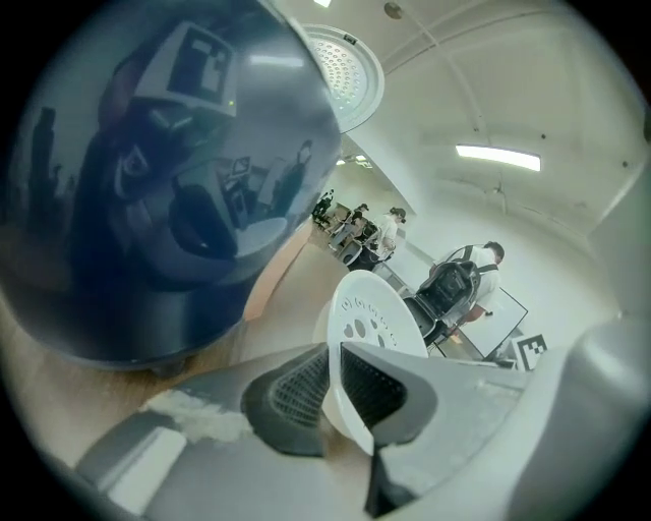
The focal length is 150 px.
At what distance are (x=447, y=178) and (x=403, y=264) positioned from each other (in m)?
2.270

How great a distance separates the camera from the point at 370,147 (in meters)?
2.333

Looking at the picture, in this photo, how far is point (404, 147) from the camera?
2434 mm

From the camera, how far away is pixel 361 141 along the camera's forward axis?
7.389ft

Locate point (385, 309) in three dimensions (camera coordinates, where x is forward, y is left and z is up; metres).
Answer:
(0.209, -0.077, -0.062)

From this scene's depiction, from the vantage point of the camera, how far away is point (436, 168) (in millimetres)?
2747

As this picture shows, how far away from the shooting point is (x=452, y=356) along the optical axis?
183.9cm

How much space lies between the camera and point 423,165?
272.2cm

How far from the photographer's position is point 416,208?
323.2cm

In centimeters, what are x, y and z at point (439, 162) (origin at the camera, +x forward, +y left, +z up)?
(250.9, -233.6, 224.9)

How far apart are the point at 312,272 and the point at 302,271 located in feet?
0.148

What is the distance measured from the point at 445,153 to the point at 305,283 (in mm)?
3673

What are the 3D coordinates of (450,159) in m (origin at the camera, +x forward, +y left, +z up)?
(2.203, -2.348, 2.128)

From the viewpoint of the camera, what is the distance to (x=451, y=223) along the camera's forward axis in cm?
266.5

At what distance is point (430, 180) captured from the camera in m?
2.950
